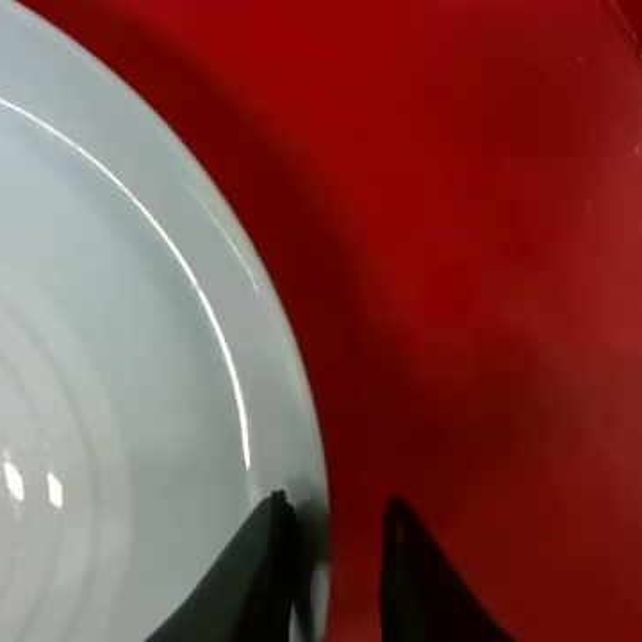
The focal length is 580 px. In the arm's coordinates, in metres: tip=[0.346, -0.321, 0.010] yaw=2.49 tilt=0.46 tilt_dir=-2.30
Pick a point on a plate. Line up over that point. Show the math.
Plate: at (43, 416)
Going straight down, the gripper lands at: (332, 503)
Gap right in the picture ≈ -0.056 m
Gap up in the picture ≈ 0.015 m
Picture right, in the arm's axes = (cos(yaw), sin(yaw)) = (cos(2.49), sin(2.49)) = (-0.795, 0.606)
Picture up, in the arm's axes = (-sin(yaw), cos(yaw)) = (-0.606, -0.795)
Move = gap right · picture right + gap up · picture up = -0.056 · (-0.795, 0.606) + 0.015 · (-0.606, -0.795) = (0.035, -0.046) m
Target = tip + move = (0.346, -0.321) + (0.035, -0.046) = (0.381, -0.367) m
Length of the move = √(0.035² + (-0.046)²) = 0.058 m
Lined up before the move (within 0.02 m)? 0.058 ≥ 0.02, so no
